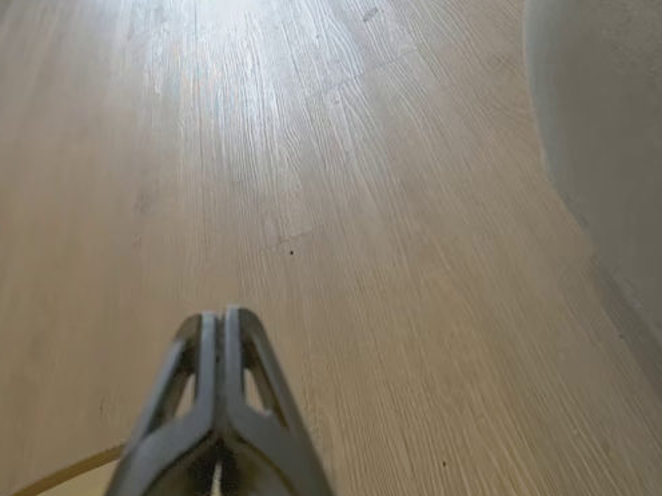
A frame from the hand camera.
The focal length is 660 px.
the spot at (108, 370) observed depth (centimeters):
79
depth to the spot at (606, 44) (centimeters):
37
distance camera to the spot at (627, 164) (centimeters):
38
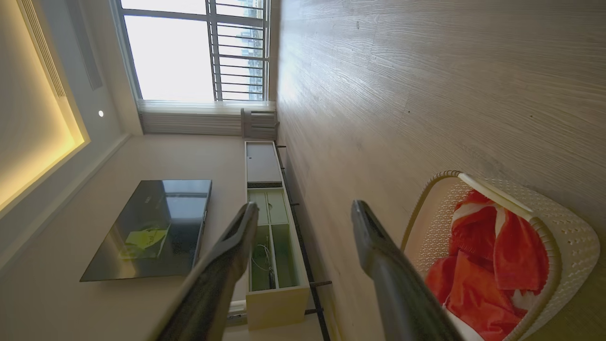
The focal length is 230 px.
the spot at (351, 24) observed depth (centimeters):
105
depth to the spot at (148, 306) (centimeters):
151
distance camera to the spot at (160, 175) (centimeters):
281
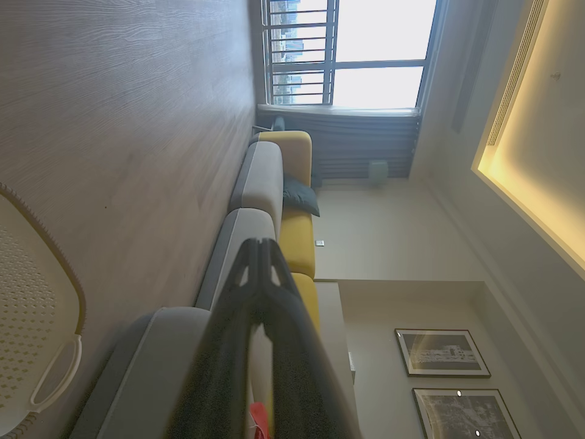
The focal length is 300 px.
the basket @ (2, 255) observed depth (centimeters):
39
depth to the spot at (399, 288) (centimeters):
286
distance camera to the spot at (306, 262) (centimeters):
244
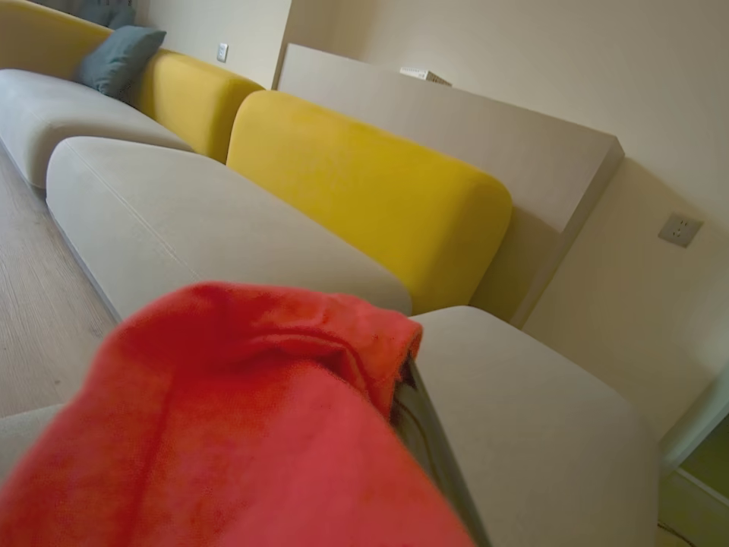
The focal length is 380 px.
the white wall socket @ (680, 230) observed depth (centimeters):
111
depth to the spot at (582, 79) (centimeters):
130
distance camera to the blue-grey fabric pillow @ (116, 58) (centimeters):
187
